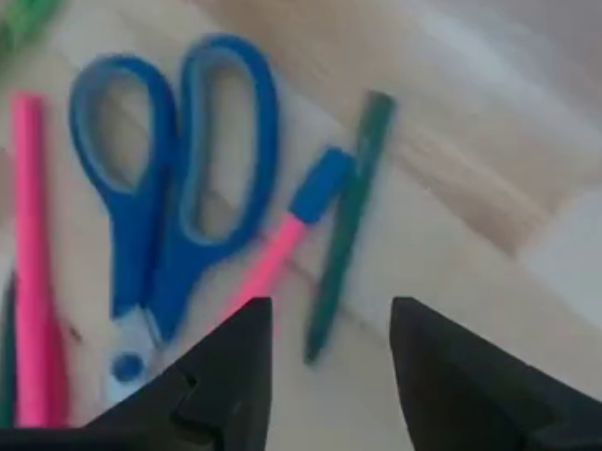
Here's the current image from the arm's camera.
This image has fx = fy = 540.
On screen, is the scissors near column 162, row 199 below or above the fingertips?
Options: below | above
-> above
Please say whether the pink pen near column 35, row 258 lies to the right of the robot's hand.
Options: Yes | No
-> No
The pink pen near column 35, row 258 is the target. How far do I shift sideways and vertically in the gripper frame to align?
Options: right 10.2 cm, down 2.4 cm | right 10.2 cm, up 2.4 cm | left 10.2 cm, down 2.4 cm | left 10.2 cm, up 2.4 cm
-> left 10.2 cm, down 2.4 cm
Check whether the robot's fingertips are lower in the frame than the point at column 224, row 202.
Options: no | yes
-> yes
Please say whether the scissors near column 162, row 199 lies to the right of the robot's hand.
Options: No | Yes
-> No
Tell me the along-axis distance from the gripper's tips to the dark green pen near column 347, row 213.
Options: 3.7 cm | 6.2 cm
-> 6.2 cm
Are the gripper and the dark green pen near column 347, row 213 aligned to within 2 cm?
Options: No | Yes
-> Yes
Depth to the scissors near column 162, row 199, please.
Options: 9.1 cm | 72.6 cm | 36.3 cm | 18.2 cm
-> 18.2 cm
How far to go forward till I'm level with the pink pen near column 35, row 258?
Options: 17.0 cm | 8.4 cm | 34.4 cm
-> 8.4 cm
